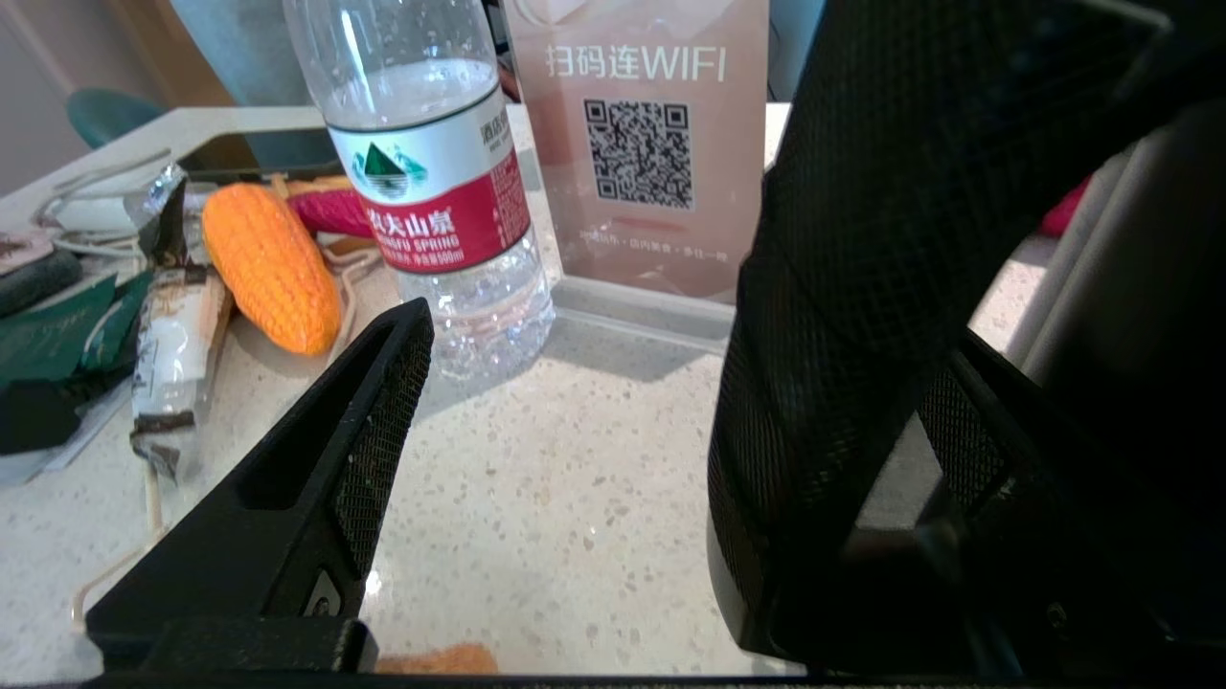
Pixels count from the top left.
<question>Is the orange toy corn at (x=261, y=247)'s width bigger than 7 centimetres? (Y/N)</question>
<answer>N</answer>
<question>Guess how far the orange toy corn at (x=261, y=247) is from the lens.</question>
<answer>309 millimetres</answer>
